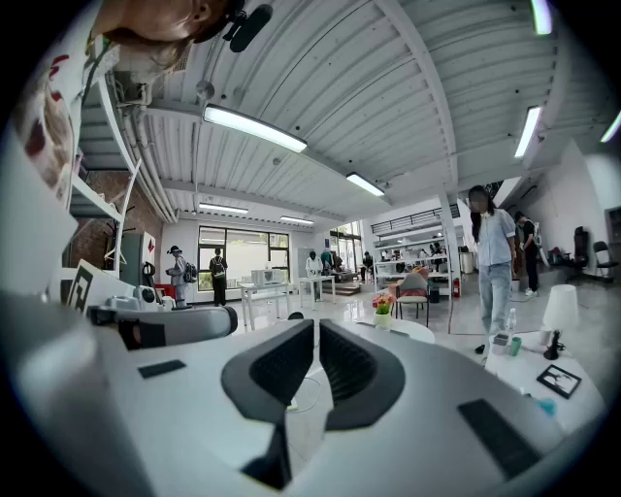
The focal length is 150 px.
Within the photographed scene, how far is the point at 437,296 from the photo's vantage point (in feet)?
8.68

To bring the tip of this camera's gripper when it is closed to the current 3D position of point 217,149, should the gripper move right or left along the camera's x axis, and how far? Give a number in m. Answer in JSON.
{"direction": "left", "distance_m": 1.589}

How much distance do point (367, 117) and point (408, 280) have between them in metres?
2.57

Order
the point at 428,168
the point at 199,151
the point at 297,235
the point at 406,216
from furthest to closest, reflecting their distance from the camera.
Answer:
the point at 406,216
the point at 297,235
the point at 428,168
the point at 199,151

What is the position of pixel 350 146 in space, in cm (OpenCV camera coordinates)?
(57.5, -168.2, 210.8)

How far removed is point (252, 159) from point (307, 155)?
40.20 inches

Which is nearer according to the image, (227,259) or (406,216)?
(227,259)

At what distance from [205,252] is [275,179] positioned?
3.65 m

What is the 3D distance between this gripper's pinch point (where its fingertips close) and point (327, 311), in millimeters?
3550

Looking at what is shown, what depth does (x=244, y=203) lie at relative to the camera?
3.87m

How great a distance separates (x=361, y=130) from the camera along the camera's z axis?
177.6 centimetres

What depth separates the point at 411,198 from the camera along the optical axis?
12.407 ft

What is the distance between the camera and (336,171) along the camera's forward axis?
246.6cm

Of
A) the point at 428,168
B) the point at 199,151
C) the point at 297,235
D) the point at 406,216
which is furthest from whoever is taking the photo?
the point at 406,216

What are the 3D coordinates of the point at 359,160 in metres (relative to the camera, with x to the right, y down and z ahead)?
(0.820, -1.643, 2.469)

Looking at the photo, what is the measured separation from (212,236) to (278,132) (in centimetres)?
462.9

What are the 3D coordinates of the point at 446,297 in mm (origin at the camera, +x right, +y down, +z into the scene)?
(3238, 1237, 2805)

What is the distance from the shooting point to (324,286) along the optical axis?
5471 mm

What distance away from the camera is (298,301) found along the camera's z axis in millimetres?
4486

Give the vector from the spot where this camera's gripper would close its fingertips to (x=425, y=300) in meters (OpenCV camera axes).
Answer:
(1.596, 0.714, 1.663)

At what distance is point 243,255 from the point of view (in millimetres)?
5194

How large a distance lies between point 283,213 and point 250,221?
1403 mm

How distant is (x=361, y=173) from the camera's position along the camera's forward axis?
2.87 metres

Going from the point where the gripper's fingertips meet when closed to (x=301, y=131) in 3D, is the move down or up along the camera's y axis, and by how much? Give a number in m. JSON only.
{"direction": "up", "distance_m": 1.735}

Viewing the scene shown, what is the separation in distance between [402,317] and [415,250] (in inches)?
74.35

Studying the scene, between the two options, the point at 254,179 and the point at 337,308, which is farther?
the point at 337,308

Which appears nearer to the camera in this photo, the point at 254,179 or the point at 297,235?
the point at 254,179
